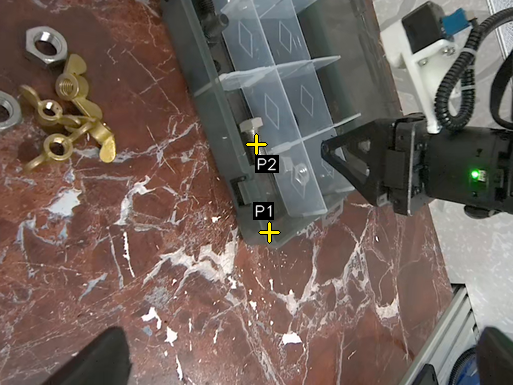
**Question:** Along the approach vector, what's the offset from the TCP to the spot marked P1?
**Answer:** 18.1 centimetres

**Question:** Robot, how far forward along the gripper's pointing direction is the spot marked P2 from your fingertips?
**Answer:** 26.2 centimetres

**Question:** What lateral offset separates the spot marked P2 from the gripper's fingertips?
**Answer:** 4.7 centimetres to the left

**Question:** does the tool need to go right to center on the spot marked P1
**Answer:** no

